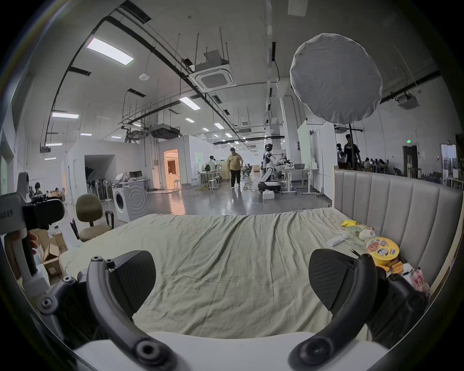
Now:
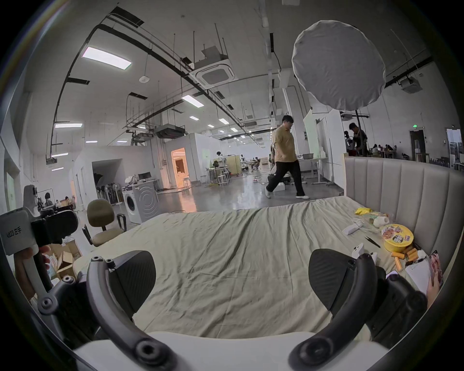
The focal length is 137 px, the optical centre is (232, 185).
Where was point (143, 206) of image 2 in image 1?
[132, 205]
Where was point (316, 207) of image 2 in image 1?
[303, 217]
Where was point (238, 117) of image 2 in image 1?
[233, 123]
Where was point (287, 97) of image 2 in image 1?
[283, 106]
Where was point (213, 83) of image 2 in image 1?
[211, 87]
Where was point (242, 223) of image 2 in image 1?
[229, 229]
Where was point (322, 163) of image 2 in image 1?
[313, 174]
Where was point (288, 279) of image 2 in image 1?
[270, 287]
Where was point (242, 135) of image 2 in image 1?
[236, 141]
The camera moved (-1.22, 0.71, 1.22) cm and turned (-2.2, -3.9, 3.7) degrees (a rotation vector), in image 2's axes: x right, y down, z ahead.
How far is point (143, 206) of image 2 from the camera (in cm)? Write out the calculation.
Same point in image 1: (132, 205)
Lens distortion: too large to triangulate
Depth ≈ 240.6 cm
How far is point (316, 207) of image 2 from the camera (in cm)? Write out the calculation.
Same point in image 1: (303, 217)
Lens distortion: too large to triangulate
Depth ≈ 91.7 cm
